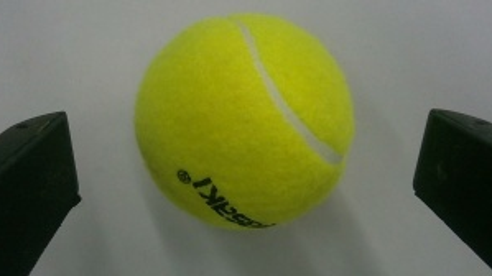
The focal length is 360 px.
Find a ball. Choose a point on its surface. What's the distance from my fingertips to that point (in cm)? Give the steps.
Where the fingertips would meet: pixel (247, 158), depth ≈ 11.2 cm
Ball: pixel (246, 119), depth ≈ 8.3 cm
Ahead = object depth − fingertip depth = 8.3 − 11.2 = -2.9 cm
Right of the fingertips ≈ -0.3 cm
Down from the fingertips ≈ -1.1 cm
Total distance = √(ahead² + right² + down²) = √((-2.9)² + (-0.3)² + (-1.1)²) = 3.1 cm
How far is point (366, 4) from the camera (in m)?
0.163
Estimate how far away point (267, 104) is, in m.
0.083
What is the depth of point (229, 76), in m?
0.085
